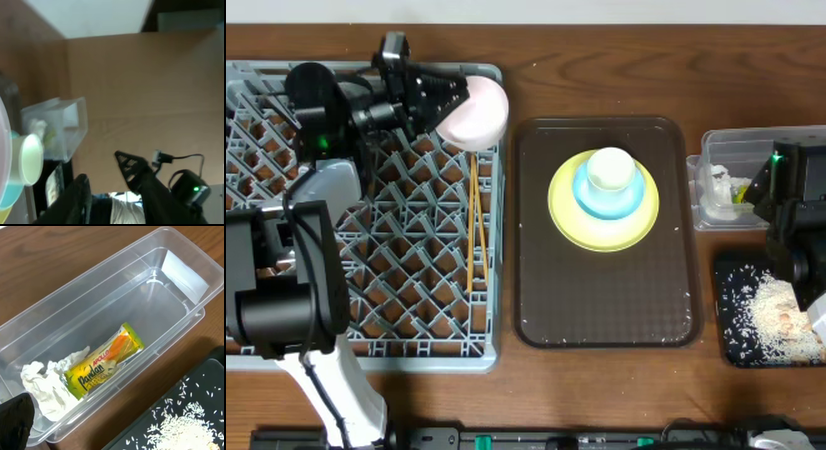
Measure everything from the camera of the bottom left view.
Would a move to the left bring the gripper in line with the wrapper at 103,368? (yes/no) yes
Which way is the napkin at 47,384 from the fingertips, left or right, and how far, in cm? Roughly 11.3 cm to the left for the napkin at 47,384.
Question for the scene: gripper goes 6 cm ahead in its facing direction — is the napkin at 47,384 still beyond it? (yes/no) yes
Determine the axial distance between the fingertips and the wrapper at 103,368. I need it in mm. Roughly 176 mm ahead of the tips.
